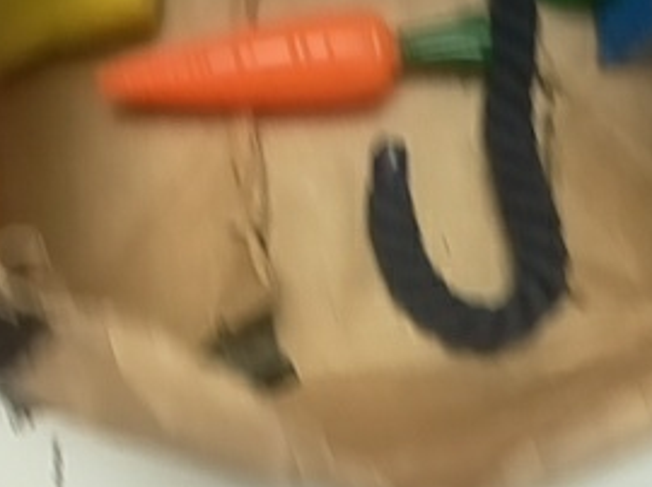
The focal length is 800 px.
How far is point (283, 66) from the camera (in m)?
0.248
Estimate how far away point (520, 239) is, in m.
0.261
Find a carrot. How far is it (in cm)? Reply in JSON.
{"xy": [252, 63], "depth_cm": 24.8}
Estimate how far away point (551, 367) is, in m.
0.267
